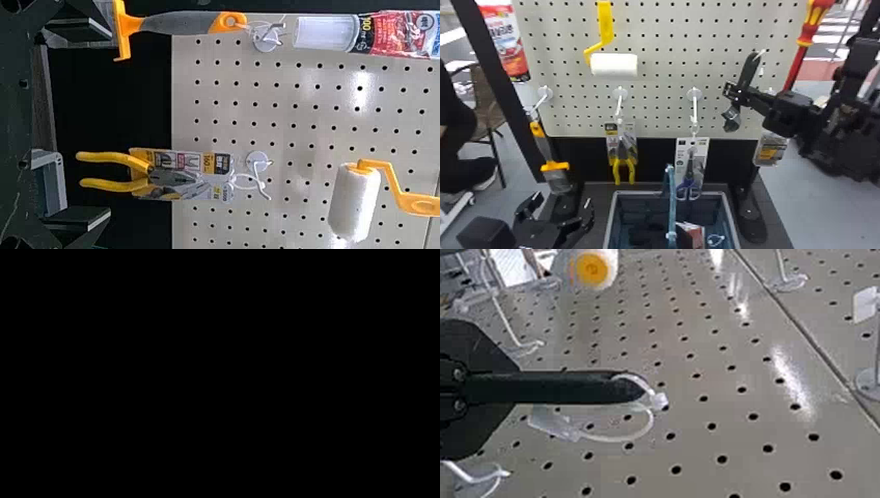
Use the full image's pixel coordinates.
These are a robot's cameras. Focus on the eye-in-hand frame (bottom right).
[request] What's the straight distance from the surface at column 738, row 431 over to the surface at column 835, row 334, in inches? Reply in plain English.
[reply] The actual distance between the surface at column 738, row 431 and the surface at column 835, row 334 is close to 5.1 in.
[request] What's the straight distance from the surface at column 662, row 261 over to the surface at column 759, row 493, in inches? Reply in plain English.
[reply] The actual distance between the surface at column 662, row 261 and the surface at column 759, row 493 is close to 15.1 in.
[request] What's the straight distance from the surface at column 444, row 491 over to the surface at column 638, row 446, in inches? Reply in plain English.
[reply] The actual distance between the surface at column 444, row 491 and the surface at column 638, row 446 is close to 5.6 in.
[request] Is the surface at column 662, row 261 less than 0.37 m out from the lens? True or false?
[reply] False
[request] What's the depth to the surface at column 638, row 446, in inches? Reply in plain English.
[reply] The surface at column 638, row 446 is at a depth of 9.8 in.
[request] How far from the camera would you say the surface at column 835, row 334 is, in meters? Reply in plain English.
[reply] The surface at column 835, row 334 lies at roughly 0.300 m from the camera.
